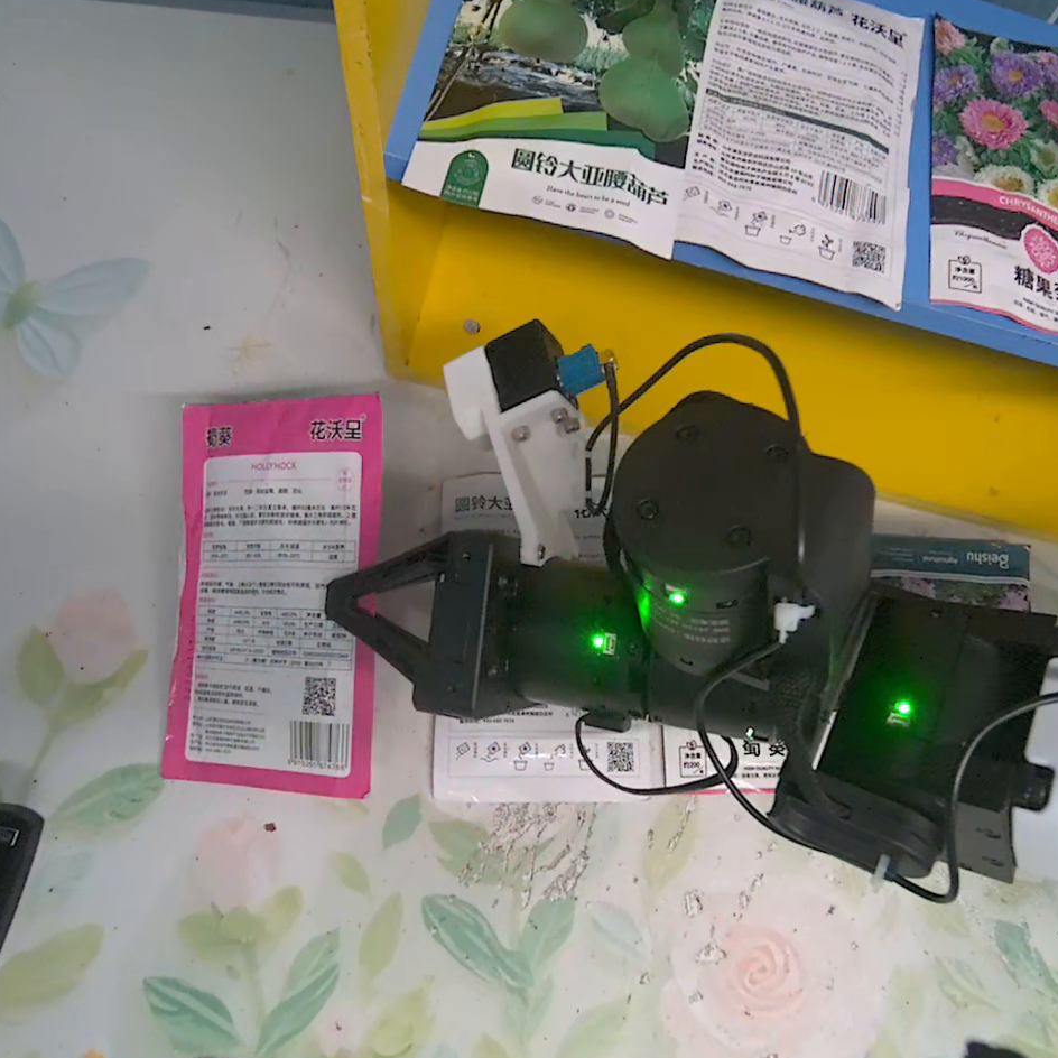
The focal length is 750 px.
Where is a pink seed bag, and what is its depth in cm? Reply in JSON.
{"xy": [269, 569], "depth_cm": 38.2}
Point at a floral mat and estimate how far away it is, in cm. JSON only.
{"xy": [595, 967], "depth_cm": 37.4}
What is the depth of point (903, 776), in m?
0.235
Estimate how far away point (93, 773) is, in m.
0.361
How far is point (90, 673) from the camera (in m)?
0.373
